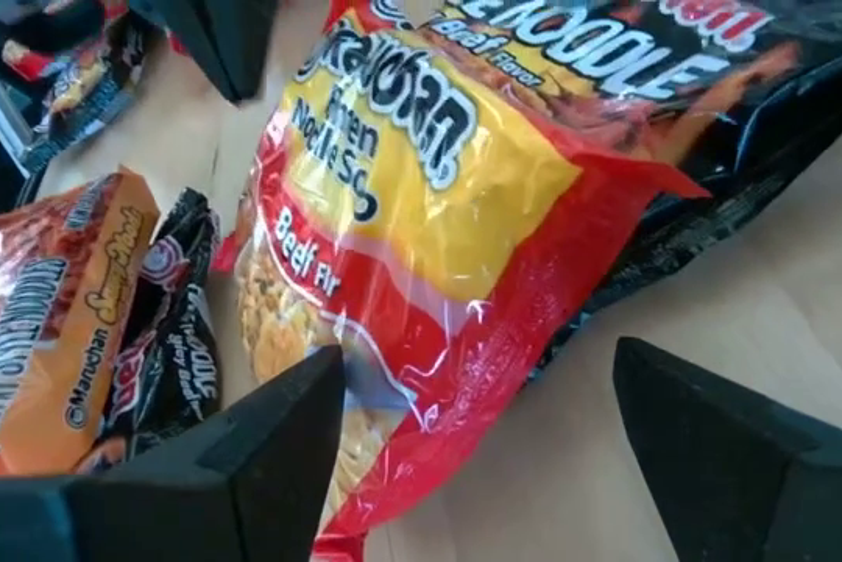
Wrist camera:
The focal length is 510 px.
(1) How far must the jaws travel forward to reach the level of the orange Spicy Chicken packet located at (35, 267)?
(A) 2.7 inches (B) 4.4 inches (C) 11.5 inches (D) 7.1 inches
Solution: (A)
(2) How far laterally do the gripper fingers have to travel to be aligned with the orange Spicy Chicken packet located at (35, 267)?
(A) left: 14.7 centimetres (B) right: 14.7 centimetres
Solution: (A)
